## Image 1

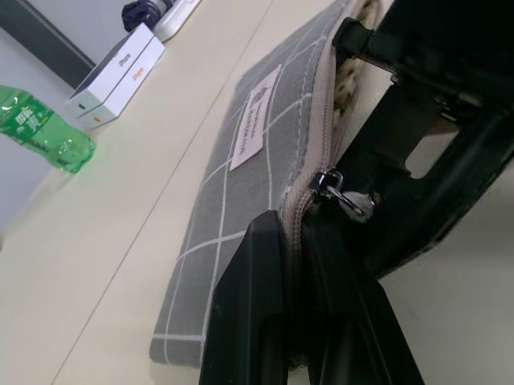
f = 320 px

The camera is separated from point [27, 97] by 38.4 centimeters.
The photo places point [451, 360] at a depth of 8.8 centimeters.
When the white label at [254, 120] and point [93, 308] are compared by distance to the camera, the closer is the white label at [254, 120].
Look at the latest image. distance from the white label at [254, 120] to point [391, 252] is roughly 9.8 centimeters
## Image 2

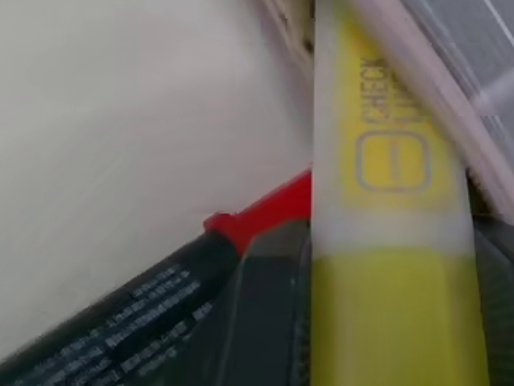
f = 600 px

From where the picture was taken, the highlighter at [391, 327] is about 8.0 centimeters away.
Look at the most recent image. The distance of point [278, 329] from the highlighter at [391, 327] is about 2.1 centimeters.
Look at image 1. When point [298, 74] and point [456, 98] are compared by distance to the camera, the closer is point [456, 98].
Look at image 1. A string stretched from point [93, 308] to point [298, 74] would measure 20.8 centimeters.
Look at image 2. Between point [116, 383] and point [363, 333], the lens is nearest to point [363, 333].
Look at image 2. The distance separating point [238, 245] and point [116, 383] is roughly 3.4 centimeters.
